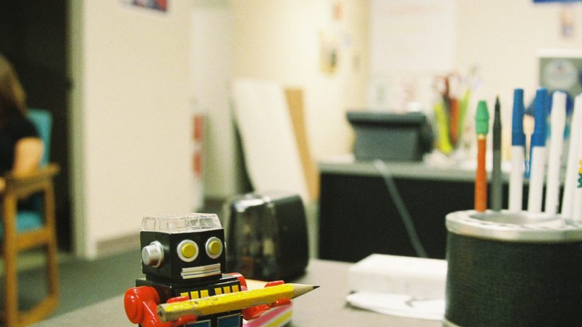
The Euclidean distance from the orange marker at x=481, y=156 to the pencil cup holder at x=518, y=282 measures 11.3 centimeters.
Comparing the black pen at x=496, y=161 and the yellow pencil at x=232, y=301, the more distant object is the black pen.
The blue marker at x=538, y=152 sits 70.3 centimeters from the camera.
